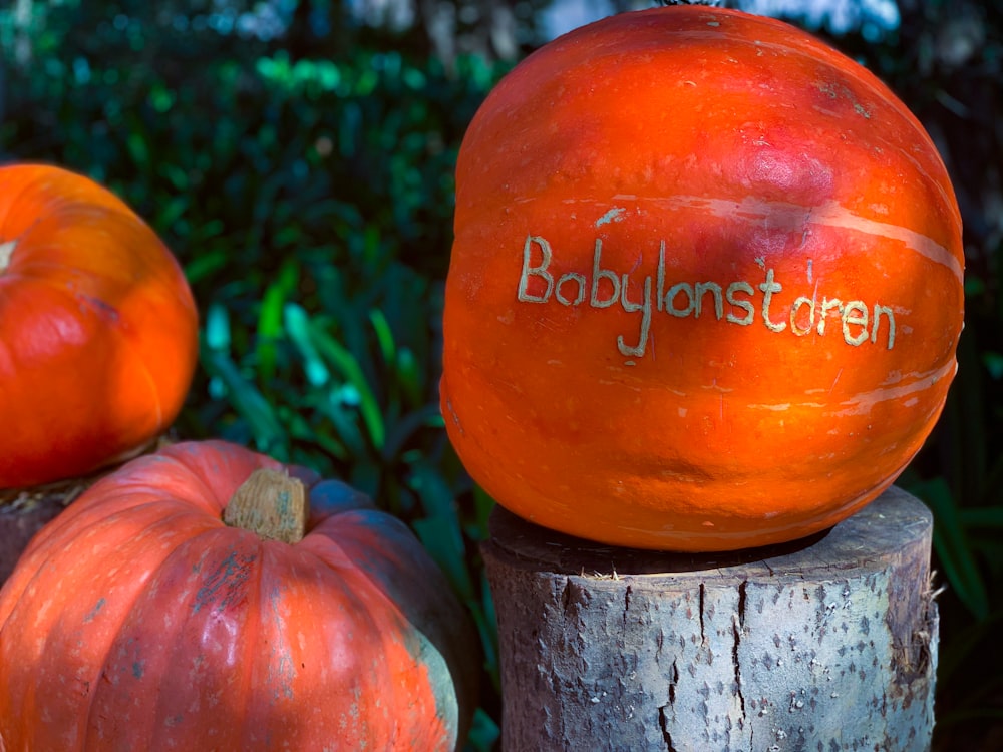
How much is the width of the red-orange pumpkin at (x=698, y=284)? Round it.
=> My estimate is 33 centimetres.
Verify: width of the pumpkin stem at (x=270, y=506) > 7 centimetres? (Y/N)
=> N.
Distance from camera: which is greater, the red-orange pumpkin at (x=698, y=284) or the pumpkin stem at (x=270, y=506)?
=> I'd go with the pumpkin stem.
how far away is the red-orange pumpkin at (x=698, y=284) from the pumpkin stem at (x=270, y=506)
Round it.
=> 36 centimetres
